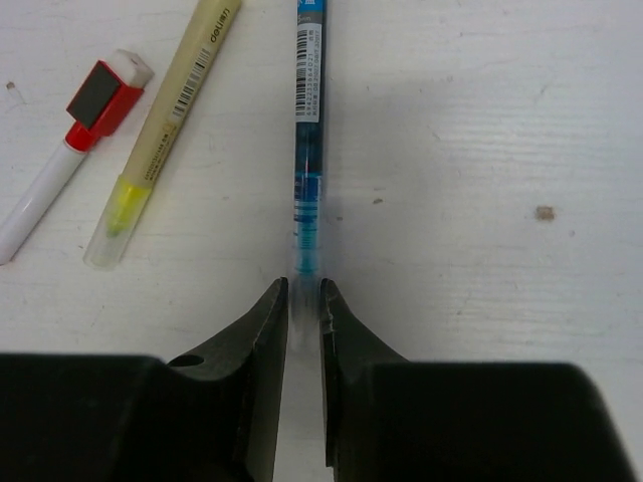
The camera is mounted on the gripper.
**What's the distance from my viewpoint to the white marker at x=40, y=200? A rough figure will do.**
It's 6 inches away.

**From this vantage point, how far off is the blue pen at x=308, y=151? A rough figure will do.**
About 5 inches from the camera.

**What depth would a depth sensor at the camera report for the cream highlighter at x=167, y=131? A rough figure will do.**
That's 6 inches.

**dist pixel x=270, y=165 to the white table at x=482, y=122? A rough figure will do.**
Looks like 3 inches.

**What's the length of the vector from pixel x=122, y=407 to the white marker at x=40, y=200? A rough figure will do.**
Around 6 inches.

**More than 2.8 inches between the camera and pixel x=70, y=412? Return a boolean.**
false

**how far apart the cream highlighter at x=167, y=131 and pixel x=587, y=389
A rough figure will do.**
~6 inches

